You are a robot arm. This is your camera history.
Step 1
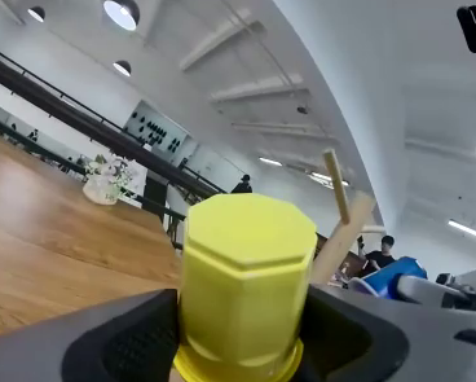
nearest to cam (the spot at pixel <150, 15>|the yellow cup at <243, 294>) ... yellow cup at <243, 294>
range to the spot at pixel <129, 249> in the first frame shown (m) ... 0.48
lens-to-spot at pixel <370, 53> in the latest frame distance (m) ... 1.61
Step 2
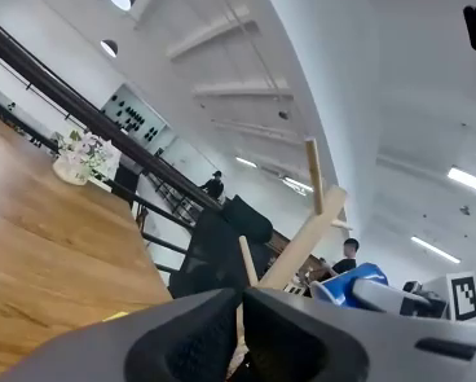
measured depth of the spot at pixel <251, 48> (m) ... 3.30
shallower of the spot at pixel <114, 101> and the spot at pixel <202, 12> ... spot at pixel <202, 12>
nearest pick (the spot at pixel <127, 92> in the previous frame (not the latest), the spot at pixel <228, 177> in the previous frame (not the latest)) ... spot at pixel <127, 92> in the previous frame (not the latest)
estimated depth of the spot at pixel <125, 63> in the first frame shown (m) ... 4.04
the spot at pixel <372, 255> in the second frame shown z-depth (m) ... 4.49
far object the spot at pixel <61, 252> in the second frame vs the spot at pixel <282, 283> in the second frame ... spot at pixel <61, 252> in the second frame
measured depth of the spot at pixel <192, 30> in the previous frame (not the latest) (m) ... 3.57
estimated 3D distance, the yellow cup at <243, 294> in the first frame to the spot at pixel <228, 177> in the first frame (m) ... 6.71
